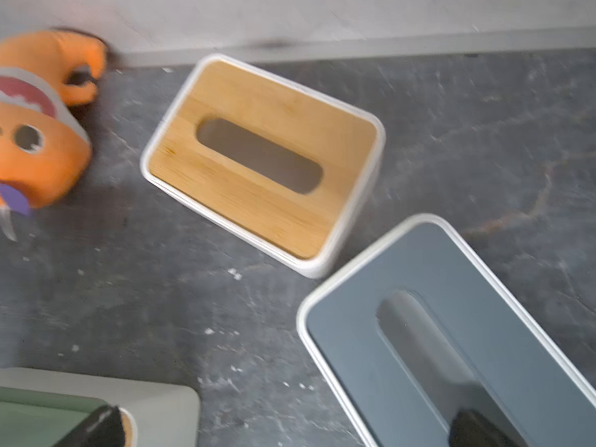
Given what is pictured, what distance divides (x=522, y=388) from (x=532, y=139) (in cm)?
20.0

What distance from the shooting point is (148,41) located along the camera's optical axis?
0.407m

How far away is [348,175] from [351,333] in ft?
0.349

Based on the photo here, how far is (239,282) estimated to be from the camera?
0.311 m

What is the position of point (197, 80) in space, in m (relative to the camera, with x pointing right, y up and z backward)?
(-0.090, 0.118, -0.303)

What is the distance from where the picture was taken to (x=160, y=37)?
39.8cm

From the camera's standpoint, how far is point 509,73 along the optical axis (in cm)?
32.1

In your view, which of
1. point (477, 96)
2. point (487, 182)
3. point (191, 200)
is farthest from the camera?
point (477, 96)

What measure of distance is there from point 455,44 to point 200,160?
271 millimetres

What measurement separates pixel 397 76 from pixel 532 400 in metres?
0.273

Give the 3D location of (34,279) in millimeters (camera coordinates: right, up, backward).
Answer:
(-275, -55, -349)

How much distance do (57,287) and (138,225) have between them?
0.101 m

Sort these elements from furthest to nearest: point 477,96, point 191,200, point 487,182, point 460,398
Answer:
point 477,96, point 487,182, point 191,200, point 460,398

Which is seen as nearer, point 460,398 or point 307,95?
point 460,398

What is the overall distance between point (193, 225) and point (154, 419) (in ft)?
0.539

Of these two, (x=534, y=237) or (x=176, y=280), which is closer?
(x=534, y=237)

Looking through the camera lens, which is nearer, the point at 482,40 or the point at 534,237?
the point at 534,237

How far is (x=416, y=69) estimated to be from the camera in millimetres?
339

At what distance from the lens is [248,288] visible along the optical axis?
308 millimetres

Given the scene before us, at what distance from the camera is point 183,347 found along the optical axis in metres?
0.304

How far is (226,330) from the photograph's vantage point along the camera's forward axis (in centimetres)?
30.2

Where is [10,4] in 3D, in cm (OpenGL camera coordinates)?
(-32.4, 22.9, -38.1)

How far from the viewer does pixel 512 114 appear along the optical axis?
310 mm
